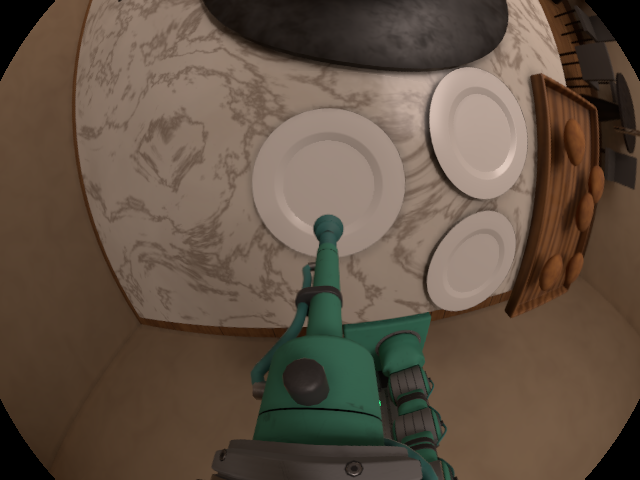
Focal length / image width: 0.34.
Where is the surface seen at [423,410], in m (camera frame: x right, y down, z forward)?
(0.240, 0.395, 0.347)

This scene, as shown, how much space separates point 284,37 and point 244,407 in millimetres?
1993

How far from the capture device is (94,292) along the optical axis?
4.894 ft

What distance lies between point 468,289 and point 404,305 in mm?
210

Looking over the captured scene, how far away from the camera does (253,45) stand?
0.309 m

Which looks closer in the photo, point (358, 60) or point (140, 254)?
point (358, 60)

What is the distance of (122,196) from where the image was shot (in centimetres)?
45.7

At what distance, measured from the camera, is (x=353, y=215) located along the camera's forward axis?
17.89 inches

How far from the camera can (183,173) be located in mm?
431

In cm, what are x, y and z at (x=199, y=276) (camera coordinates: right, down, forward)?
(-35.0, 10.6, 55.1)

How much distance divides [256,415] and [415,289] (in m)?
1.509

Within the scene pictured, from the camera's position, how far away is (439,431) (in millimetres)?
282

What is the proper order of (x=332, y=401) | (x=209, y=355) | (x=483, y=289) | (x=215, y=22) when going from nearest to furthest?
(x=332, y=401), (x=215, y=22), (x=483, y=289), (x=209, y=355)

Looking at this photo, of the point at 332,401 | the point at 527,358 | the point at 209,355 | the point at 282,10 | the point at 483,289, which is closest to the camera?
the point at 332,401

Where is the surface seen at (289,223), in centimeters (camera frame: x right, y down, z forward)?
(-6.6, -3.6, 46.0)

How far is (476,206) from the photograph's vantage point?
430 millimetres

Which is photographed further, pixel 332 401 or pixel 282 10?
pixel 282 10

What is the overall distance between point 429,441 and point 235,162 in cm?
70.1

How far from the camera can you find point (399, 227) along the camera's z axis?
465 millimetres

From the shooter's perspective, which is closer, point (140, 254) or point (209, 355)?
point (140, 254)

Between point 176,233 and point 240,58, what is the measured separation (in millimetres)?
467

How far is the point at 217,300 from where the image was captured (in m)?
0.584

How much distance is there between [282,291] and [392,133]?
1.515ft
